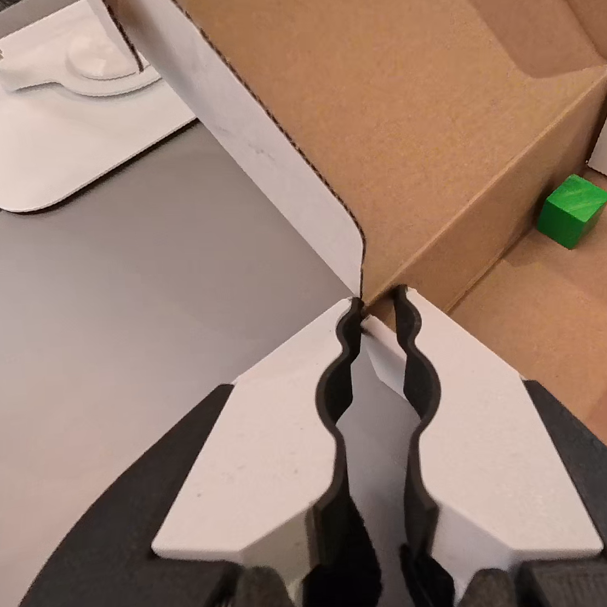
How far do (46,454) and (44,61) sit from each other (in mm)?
258

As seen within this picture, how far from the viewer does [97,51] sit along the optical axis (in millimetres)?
321

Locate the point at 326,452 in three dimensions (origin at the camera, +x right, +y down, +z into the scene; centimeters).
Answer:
(0.5, 2.7, 7.6)

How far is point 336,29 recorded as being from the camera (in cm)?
15.2

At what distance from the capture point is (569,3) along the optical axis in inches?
6.52

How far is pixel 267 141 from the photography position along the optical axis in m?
0.116

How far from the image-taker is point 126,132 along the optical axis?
0.286 metres

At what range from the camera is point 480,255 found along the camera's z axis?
174mm

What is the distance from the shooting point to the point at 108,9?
5.16 inches

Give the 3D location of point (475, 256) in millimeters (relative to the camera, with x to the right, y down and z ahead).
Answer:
(72, -19, 171)

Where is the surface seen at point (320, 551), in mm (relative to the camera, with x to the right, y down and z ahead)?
(4, 41, 70)

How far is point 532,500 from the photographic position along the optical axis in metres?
0.062

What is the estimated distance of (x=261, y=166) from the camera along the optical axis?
0.132 meters
